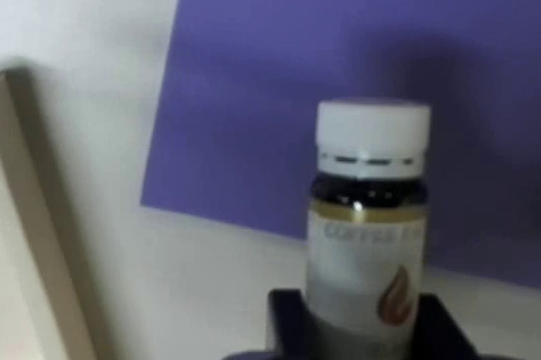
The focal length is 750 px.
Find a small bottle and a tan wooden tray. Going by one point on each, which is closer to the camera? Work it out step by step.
Small bottle: at (365, 258), depth ≈ 14.7 cm
Tan wooden tray: at (31, 234), depth ≈ 19.2 cm
Compare the depths: 14.7 < 19.2
Answer: small bottle
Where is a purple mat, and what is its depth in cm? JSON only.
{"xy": [259, 92], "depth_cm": 19.9}
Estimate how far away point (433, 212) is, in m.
0.213
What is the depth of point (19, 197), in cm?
18.9
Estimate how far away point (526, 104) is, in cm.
20.1
